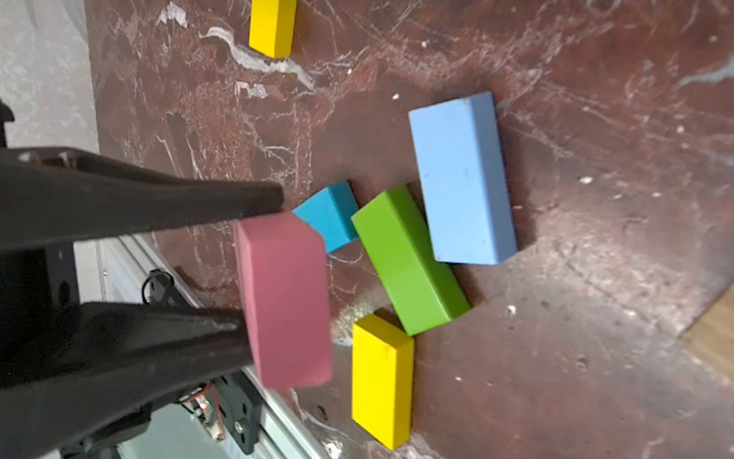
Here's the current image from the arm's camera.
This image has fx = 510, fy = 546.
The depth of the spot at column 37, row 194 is 9.8 cm.
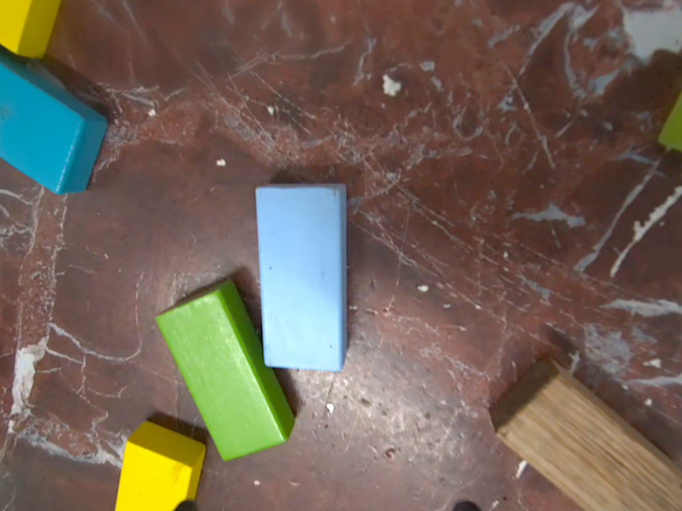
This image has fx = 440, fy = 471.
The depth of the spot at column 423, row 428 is 17.1 cm.
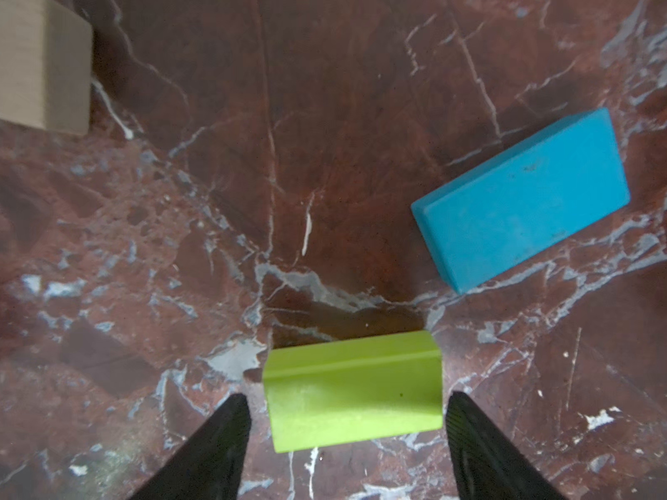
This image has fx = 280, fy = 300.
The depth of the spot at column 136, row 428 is 11.3 cm.
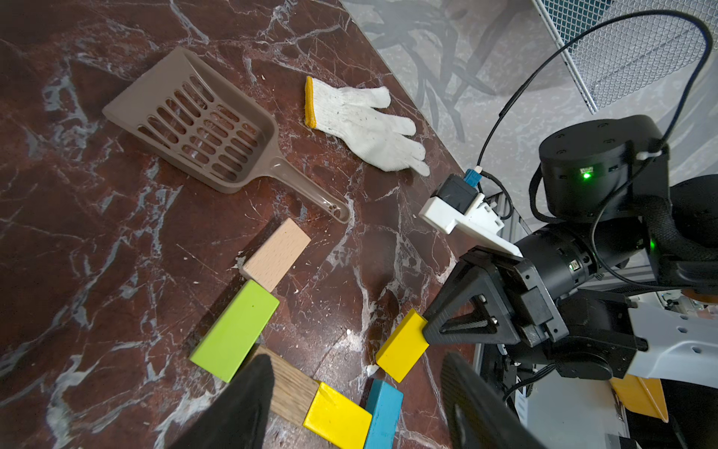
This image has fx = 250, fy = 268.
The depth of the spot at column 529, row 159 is 52.1 cm.
